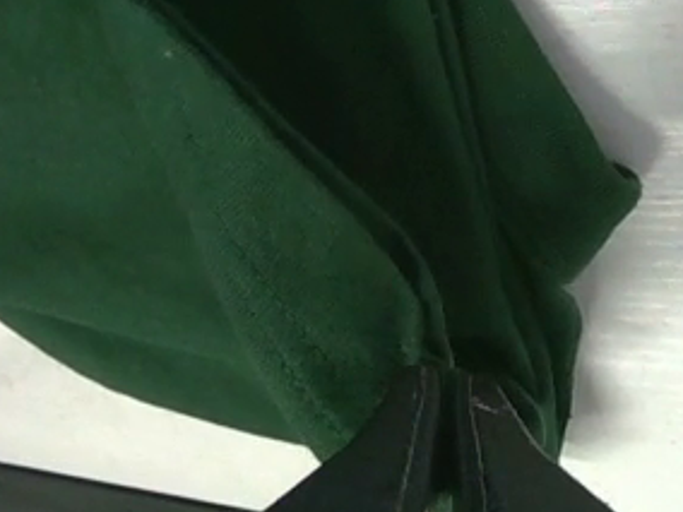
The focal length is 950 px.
Range to the surface at (186, 436)? A rough figure will do. -> 349mm
Where along the depth axis is the surface at (128, 292), counting from the camera? A rough figure will do. -> 221mm
Guess how far the t-shirt seen at (63, 131) is from the lens. A rough figure will do. -> 202mm
Which sits in front relative to the camera, the surface at (99, 234) or the surface at (458, 167)? -> The surface at (458, 167)
What's the distance to the surface at (205, 400) from the camera position? A rough figure will do. -> 258mm
distance from the surface at (458, 167) to the t-shirt seen at (63, 131)? A rough figure will do. -> 86mm
What distance is the surface at (542, 99) from the camera at? A rough figure will do. -> 159mm
Let me know the depth of the surface at (210, 99). A rough figure will do. -> 160mm
